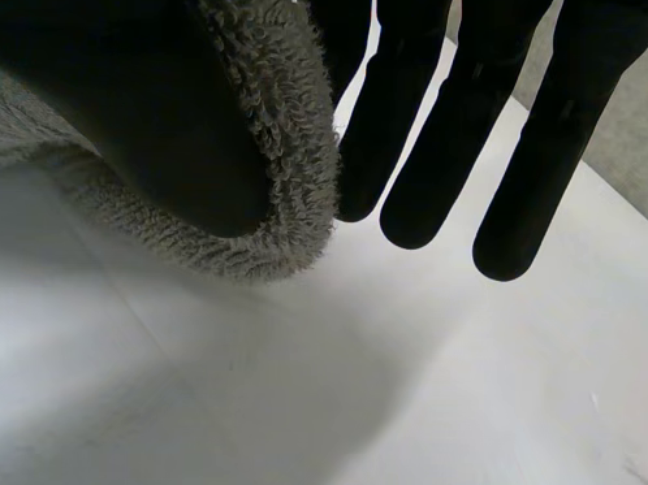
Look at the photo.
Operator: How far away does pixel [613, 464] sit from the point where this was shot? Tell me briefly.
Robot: 22.9 cm.
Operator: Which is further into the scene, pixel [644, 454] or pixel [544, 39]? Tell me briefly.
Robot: It's pixel [544, 39].
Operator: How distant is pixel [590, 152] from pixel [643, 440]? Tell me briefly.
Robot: Roughly 39.7 cm in a straight line.
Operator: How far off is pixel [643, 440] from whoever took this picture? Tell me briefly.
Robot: Close to 25.0 cm.
